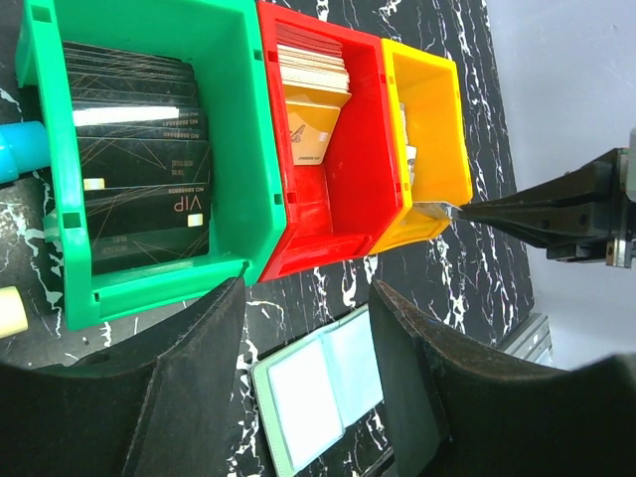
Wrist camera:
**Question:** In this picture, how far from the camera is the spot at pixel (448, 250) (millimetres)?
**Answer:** Approx. 512mm

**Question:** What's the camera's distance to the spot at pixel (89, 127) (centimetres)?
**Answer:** Approx. 22.4cm

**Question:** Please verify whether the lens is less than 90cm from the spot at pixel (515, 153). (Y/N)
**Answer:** Y

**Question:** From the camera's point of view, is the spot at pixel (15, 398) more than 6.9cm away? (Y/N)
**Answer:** N

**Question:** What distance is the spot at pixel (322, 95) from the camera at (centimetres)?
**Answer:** Approx. 31.2cm

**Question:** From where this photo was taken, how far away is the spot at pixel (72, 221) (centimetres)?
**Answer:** Approx. 17.0cm

